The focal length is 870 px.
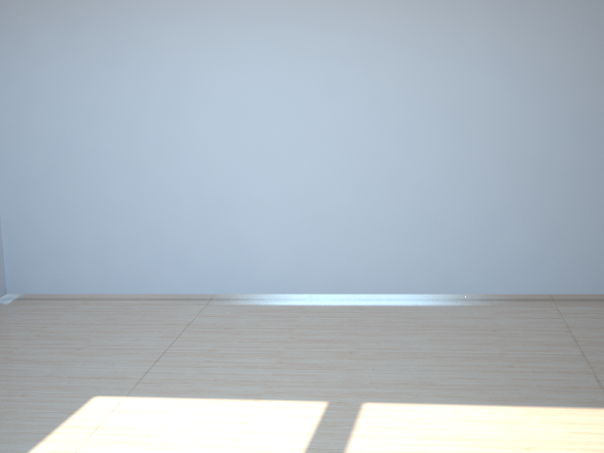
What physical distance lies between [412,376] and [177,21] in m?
2.98

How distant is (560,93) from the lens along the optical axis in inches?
227

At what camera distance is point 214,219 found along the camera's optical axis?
6230 millimetres

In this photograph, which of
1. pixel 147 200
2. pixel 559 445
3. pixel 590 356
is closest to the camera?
pixel 559 445

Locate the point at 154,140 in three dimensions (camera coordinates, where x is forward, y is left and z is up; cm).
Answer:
(618, 106, 62)

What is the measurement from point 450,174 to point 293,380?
2.04m

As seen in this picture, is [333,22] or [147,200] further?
[147,200]

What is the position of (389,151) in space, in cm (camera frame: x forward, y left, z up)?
(598, -60, 52)

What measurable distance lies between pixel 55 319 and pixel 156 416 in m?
2.02

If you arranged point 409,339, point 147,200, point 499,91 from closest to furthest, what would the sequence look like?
point 409,339 → point 499,91 → point 147,200

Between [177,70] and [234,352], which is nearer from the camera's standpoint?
[234,352]

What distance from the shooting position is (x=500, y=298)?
6.06 m

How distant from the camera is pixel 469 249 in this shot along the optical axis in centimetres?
603

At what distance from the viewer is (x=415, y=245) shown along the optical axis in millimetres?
6073

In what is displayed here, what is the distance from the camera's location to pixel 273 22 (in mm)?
5919

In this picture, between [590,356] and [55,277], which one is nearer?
[590,356]

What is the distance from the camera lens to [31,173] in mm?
6350

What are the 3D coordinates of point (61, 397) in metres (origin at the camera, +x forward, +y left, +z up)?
(4.50, 1.25, -0.89)

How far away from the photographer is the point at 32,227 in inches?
253

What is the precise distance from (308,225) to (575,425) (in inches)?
103

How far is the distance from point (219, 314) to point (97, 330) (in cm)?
83

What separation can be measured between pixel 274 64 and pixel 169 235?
1457 mm

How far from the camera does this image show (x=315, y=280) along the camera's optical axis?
6215mm
